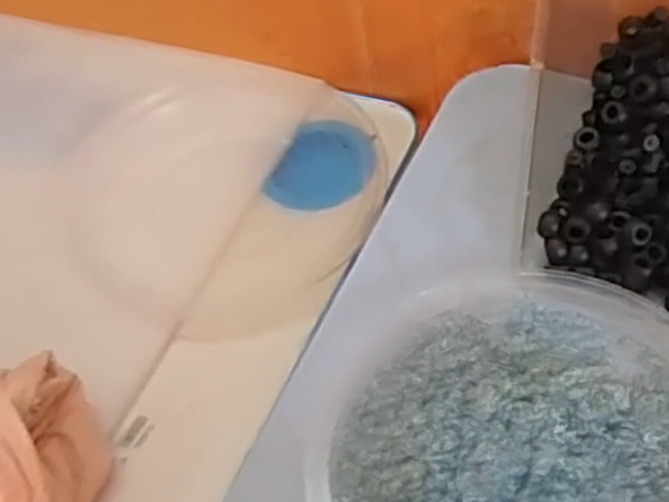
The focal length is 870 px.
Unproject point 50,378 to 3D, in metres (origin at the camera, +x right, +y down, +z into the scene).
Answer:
(-0.170, 0.078, 0.541)

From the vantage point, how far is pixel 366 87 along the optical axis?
733 millimetres

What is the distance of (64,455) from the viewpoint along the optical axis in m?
0.544

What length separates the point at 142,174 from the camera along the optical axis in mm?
683

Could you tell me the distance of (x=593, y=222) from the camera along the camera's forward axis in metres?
0.507

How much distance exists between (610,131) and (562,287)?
103 millimetres

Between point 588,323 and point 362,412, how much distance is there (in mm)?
142

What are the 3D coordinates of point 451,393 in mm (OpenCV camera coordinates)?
(62, 76, 456)

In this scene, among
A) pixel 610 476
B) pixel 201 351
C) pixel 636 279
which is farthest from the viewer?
pixel 201 351

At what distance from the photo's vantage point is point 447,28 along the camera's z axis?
678 mm

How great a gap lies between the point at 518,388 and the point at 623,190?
0.151 m

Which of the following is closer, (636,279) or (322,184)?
(636,279)

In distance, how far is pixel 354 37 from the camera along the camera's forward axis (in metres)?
0.706

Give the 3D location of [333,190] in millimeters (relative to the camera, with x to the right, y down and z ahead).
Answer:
(1, -47, 707)

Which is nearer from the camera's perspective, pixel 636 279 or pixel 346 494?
pixel 346 494

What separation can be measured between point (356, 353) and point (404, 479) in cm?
8.8

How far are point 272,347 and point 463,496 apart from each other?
22.7 centimetres

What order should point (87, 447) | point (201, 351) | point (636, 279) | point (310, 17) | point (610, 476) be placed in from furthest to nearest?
1. point (310, 17)
2. point (201, 351)
3. point (87, 447)
4. point (636, 279)
5. point (610, 476)

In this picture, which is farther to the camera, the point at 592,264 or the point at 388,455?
the point at 592,264

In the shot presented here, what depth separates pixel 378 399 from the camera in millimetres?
474

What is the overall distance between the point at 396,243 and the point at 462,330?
0.271 feet

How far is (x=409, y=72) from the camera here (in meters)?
0.721

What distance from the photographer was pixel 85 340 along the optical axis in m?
0.621
